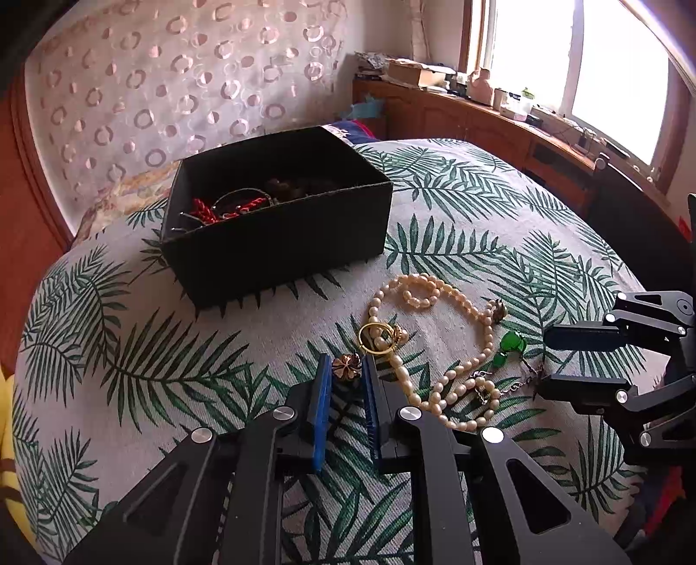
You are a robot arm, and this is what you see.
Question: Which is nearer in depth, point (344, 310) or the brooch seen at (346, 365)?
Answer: the brooch seen at (346, 365)

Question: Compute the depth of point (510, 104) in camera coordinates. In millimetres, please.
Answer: roughly 961mm

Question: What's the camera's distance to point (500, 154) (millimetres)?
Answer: roughly 1022mm

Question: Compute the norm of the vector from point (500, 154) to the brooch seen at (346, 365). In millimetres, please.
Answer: roughly 1378mm

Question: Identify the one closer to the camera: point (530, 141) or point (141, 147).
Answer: point (530, 141)

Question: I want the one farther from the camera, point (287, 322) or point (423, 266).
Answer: point (423, 266)

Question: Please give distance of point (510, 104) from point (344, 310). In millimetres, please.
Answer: roughly 1590mm

